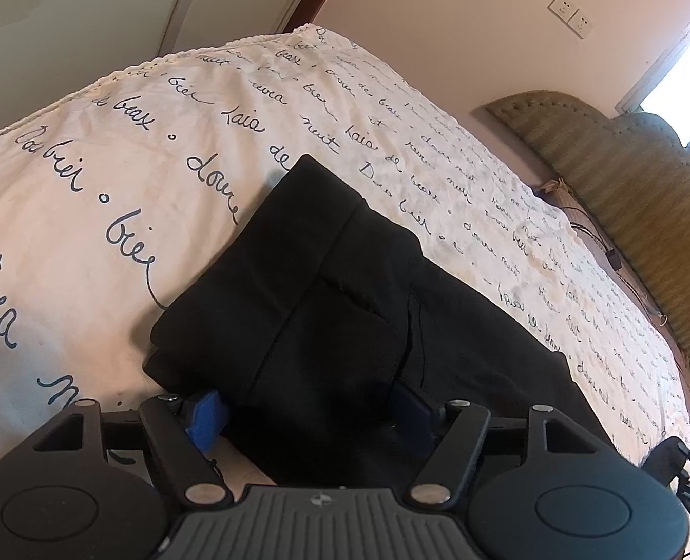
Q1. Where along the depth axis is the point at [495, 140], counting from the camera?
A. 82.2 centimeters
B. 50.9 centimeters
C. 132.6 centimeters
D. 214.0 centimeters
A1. C

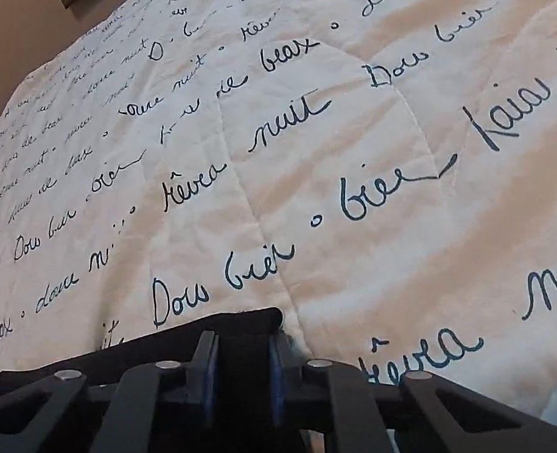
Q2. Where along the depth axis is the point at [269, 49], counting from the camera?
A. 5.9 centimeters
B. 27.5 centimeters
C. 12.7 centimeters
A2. B

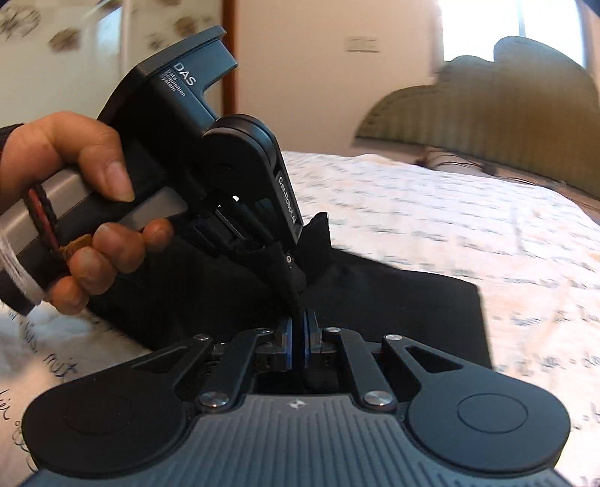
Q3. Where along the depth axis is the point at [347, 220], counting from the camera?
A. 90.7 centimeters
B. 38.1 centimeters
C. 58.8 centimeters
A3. B

